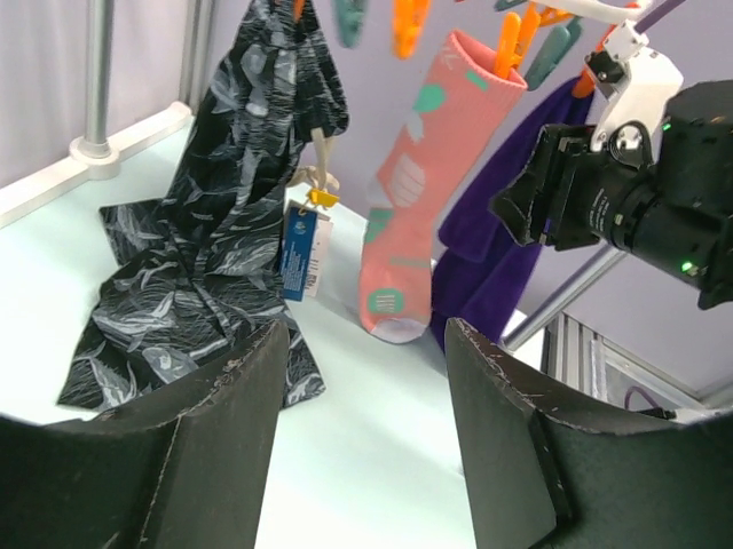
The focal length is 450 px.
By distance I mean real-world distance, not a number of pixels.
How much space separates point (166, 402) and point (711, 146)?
0.963ft

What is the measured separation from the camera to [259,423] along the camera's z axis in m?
0.113

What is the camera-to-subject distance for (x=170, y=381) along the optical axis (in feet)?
1.366

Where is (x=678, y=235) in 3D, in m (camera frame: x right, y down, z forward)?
(0.193, -0.027, 0.277)

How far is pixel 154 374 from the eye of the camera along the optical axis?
41.7cm

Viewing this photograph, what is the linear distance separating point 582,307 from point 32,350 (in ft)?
2.470

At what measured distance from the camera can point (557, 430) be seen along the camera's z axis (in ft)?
0.207

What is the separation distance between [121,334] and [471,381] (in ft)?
1.353

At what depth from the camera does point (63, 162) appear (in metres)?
0.551

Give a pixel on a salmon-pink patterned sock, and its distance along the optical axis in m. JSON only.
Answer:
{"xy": [403, 217], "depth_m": 0.469}

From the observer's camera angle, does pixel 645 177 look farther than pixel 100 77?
No

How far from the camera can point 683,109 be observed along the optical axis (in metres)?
0.256

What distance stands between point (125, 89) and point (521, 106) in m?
0.543

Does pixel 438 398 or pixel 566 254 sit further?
pixel 566 254

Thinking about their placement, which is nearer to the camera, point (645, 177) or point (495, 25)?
point (645, 177)

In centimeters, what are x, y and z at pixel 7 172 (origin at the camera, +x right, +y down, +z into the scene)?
(-41.9, -12.2, 51.1)

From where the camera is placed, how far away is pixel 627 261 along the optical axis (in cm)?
67.2

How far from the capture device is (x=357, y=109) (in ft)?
2.251
